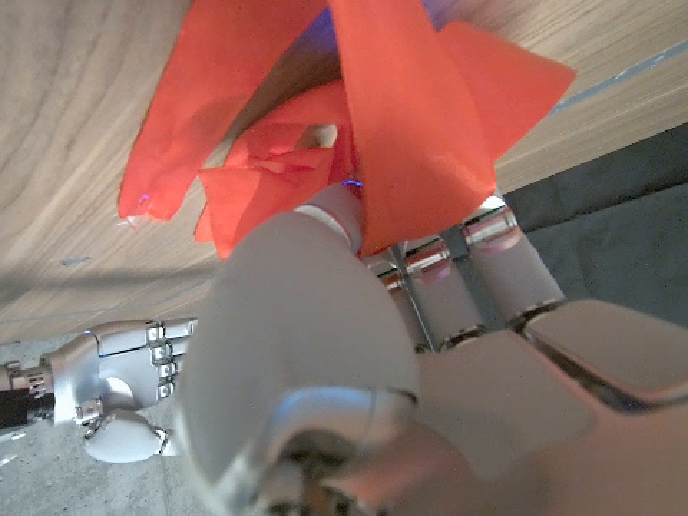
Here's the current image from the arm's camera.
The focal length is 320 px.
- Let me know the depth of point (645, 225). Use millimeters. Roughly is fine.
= 526
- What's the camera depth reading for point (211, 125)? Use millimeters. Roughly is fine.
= 164
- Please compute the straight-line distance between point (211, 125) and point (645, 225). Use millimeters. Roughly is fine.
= 647
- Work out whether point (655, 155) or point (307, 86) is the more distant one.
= point (655, 155)
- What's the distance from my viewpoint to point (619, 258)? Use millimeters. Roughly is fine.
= 544
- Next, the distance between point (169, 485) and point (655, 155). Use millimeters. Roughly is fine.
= 1105
